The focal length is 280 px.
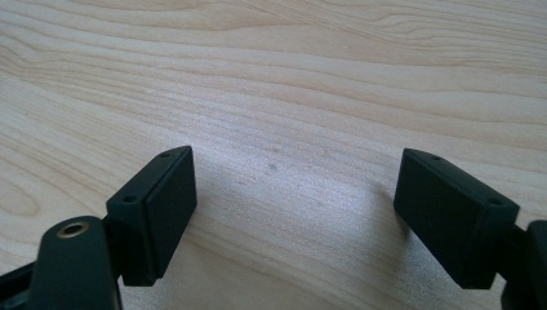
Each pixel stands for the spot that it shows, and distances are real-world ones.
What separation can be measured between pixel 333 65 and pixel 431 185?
8.1 centimetres

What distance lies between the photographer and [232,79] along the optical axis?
13.1 cm

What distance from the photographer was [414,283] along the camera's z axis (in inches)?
3.63

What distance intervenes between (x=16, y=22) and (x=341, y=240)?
0.642ft

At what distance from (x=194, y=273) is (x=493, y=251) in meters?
0.084

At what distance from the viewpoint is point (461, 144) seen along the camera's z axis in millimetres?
117

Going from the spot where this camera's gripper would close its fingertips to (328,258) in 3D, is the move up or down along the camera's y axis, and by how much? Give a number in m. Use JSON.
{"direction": "down", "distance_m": 0.027}

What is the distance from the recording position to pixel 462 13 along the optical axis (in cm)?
15.5

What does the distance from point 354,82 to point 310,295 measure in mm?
94

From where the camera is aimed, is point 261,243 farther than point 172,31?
No

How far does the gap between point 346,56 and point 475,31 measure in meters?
0.075

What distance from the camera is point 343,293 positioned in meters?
0.090

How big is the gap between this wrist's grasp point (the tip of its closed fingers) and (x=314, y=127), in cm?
2.3

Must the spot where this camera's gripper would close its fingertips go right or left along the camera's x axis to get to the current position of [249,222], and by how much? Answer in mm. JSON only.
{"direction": "left", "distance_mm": 17}

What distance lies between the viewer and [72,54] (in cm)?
13.8

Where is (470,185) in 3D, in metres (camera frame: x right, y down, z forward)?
(0.048, 0.007, 0.067)

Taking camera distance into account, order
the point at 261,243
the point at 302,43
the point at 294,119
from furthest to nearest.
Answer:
the point at 302,43, the point at 294,119, the point at 261,243

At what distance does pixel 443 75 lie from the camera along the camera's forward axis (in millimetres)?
134

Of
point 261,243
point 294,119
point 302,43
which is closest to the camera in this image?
point 261,243

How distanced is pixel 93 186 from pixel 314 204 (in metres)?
0.084

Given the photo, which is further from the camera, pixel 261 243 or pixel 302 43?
pixel 302 43

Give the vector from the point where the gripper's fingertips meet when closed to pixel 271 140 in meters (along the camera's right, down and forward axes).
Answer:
(-0.009, -0.015, 0.004)

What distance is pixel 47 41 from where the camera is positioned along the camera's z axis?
0.465 feet

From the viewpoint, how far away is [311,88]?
0.424ft

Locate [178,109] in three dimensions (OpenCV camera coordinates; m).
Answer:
(-0.041, -0.021, 0.123)

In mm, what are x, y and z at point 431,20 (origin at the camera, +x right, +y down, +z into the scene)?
(87, -74, 152)
